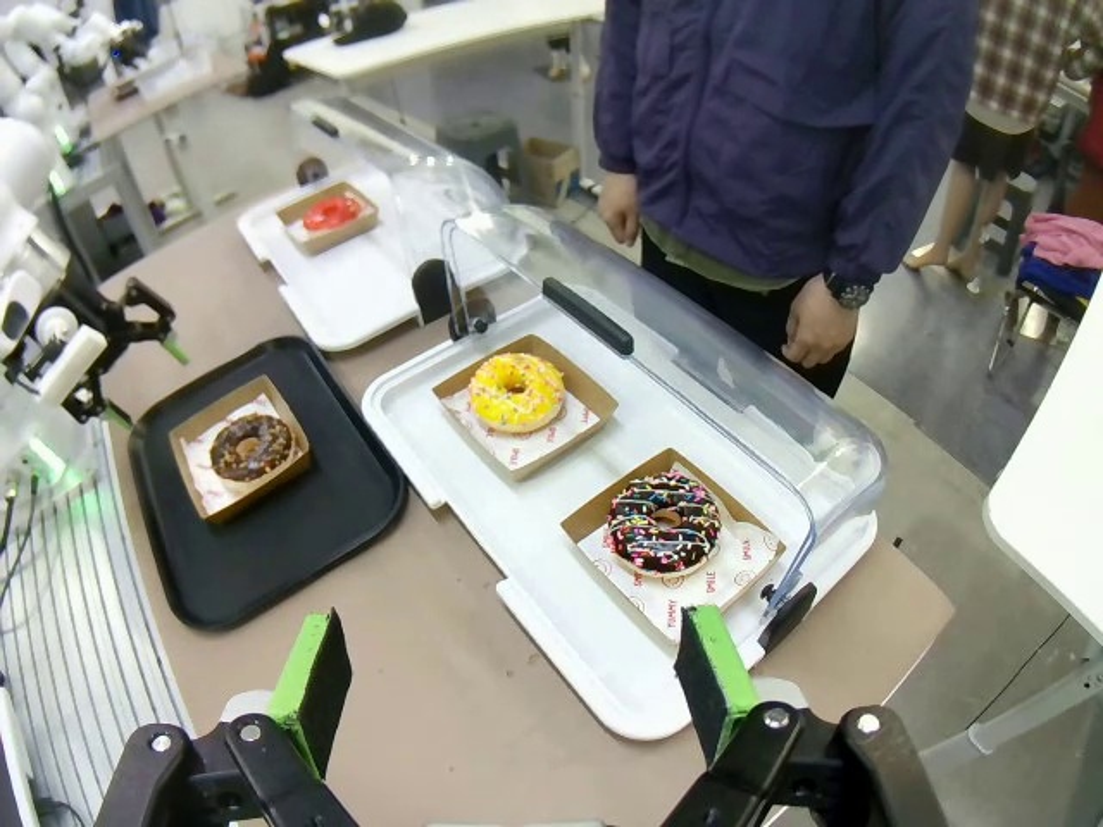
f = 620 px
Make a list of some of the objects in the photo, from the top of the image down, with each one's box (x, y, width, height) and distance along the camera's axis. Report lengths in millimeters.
1. clear plastic cover: [326, 98, 181, 174]; 619 mm
2. gray stool: [436, 112, 93, 88]; 2445 mm
3. cardboard box: [524, 138, 57, 69]; 2562 mm
4. white tray: [238, 165, 267, 186]; 778 mm
5. gray stool: [984, 174, 54, 102]; 1723 mm
6. cardboard box: [276, 181, 103, 74]; 919 mm
7. red donut: [303, 195, 61, 36]; 872 mm
8. clear plastic cover: [443, 205, 443, 403]; 377 mm
9. pink cloth: [1024, 214, 79, 55]; 1345 mm
10. black wristwatch: [824, 270, 50, 40]; 606 mm
11. white tray: [364, 298, 513, 443]; 452 mm
12. cardboard box: [433, 334, 186, 147]; 613 mm
13. black tray: [128, 336, 279, 295]; 523 mm
14. yellow donut: [469, 353, 96, 81]; 619 mm
15. cardboard box: [169, 376, 143, 148]; 628 mm
16. chocolate sprinkle donut: [210, 414, 85, 68]; 586 mm
17. cardboard box: [562, 450, 222, 194]; 492 mm
18. chocolate sprinkle donut: [608, 470, 112, 104]; 493 mm

